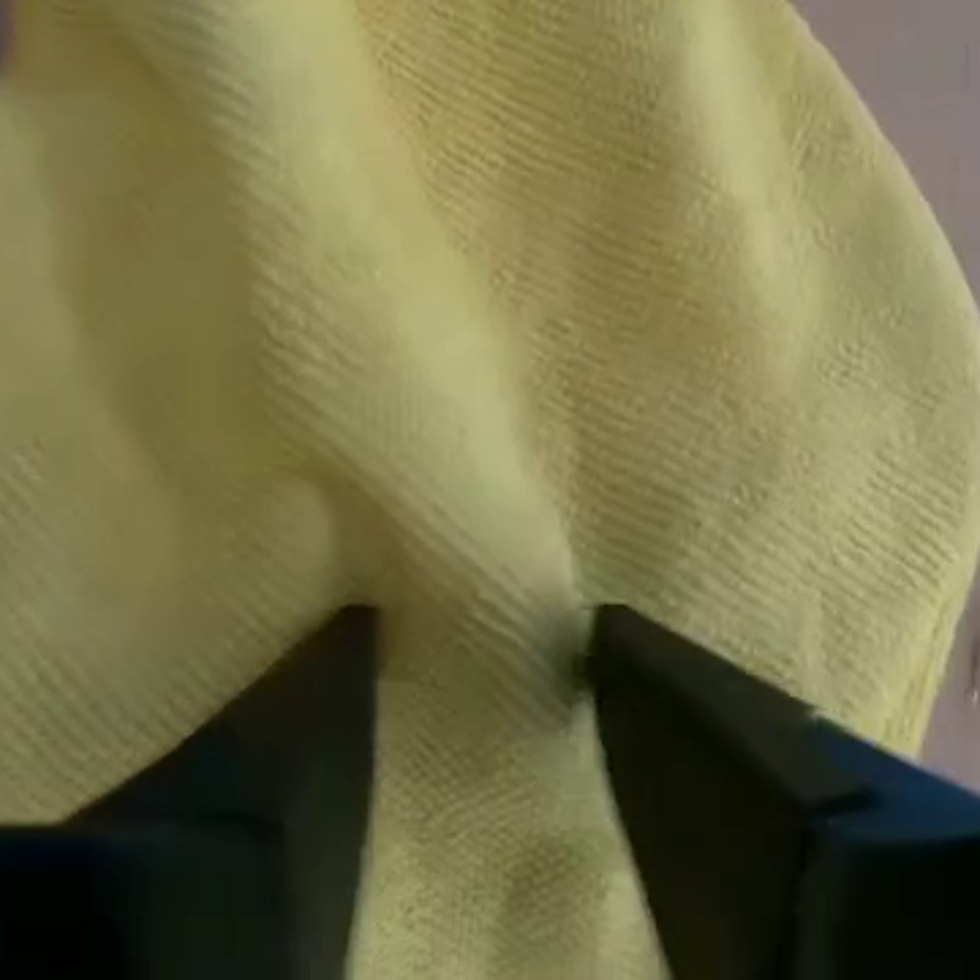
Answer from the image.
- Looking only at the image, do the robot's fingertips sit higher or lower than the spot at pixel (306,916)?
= higher
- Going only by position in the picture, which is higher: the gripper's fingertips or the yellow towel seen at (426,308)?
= the yellow towel seen at (426,308)
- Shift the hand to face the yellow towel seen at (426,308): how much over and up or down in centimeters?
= 1.0 left, 3.9 up
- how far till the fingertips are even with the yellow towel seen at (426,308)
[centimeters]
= 0.9
